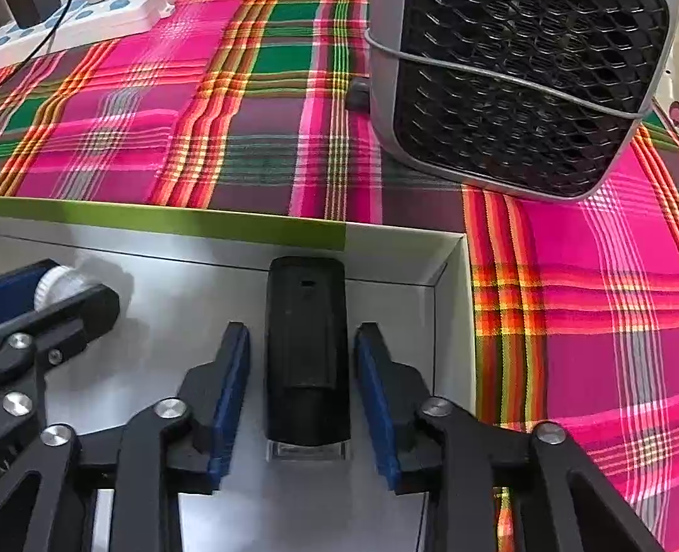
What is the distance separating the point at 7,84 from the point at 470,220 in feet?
1.293

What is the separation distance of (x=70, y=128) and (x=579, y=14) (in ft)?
0.877

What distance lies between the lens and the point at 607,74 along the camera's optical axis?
9.5cm

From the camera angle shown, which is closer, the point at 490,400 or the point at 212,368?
the point at 212,368

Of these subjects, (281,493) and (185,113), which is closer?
(281,493)

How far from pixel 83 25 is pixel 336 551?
393mm

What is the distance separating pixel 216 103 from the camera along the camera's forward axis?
193 millimetres

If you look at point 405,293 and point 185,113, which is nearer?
point 405,293

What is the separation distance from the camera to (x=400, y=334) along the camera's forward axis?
0.445 ft

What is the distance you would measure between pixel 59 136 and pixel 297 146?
15.7 centimetres

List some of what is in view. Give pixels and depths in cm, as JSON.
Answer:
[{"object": "grey fan heater", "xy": [522, 28], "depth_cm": 9.4}, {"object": "box floor", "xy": [188, 318], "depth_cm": 13.6}]

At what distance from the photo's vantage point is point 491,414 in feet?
0.405

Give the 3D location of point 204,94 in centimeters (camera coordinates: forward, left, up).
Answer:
(19.8, 7.7, 10.5)

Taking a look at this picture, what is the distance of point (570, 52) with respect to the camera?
9.4 cm

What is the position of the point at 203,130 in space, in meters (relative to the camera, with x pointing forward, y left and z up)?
(0.181, 0.070, 0.075)

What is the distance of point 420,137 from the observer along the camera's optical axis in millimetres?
142

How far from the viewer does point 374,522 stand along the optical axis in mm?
107

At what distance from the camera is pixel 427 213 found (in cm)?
16.0
